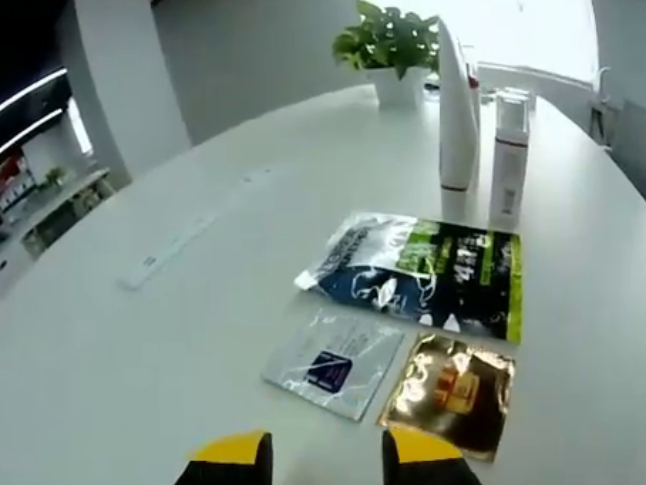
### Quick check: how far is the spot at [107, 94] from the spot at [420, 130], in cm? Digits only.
242.3

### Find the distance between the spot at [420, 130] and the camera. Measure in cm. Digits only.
54.6

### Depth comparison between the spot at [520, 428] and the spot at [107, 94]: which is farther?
spot at [107, 94]

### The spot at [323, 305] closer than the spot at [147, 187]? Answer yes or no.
yes

